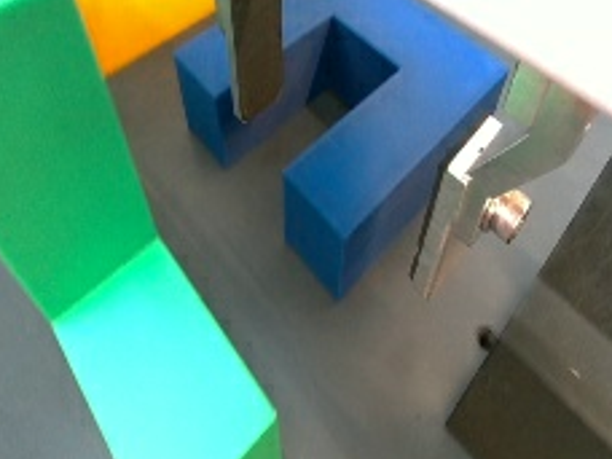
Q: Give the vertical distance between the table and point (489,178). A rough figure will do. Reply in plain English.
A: It's 6 cm up.
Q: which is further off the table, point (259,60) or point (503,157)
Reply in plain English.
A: Point (503,157) is higher.
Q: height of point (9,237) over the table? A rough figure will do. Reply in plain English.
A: It's 7 cm up.
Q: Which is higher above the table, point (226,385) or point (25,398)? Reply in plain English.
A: It's point (226,385).
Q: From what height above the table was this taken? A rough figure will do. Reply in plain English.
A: The camera is at 14 cm.
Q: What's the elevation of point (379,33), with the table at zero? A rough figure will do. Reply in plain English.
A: Its height is 3 cm.
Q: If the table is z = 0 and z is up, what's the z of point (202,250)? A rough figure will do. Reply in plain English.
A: Its height is 0 cm.
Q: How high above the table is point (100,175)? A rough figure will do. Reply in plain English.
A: It's 7 cm up.
